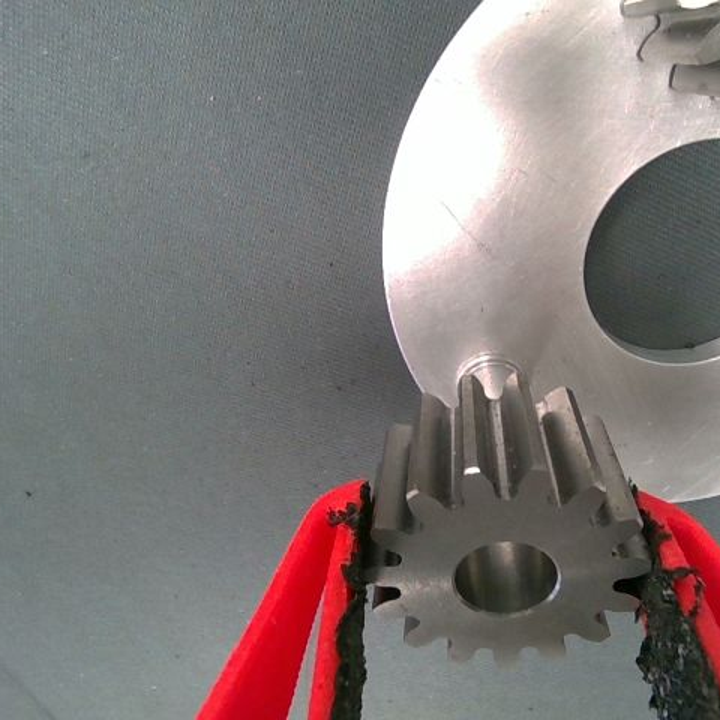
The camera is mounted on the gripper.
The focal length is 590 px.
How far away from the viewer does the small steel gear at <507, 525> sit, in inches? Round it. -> That's 3 in.
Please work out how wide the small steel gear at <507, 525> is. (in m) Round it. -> My estimate is 0.04 m.
